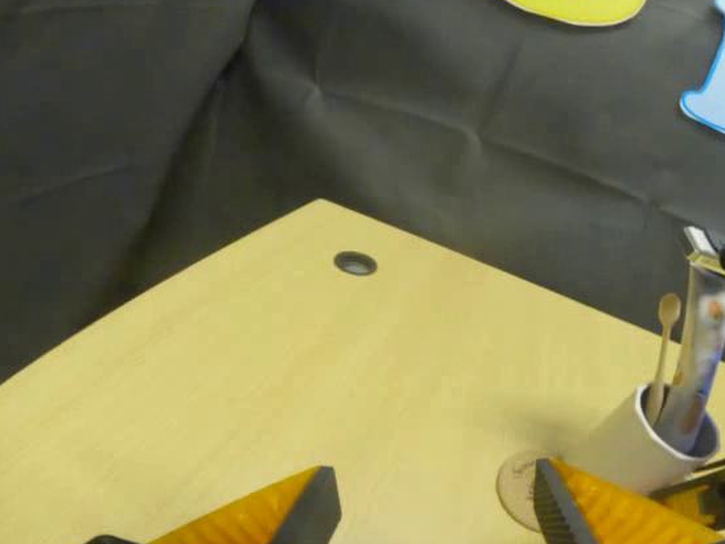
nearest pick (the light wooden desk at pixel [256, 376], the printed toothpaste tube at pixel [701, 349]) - the printed toothpaste tube
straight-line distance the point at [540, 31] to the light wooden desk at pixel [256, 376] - 30.6 inches
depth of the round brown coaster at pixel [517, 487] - 11.2 inches
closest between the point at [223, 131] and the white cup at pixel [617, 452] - the white cup at pixel [617, 452]
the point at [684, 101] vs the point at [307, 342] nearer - the point at [307, 342]
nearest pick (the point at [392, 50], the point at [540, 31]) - the point at [540, 31]
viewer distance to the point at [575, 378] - 17.4 inches
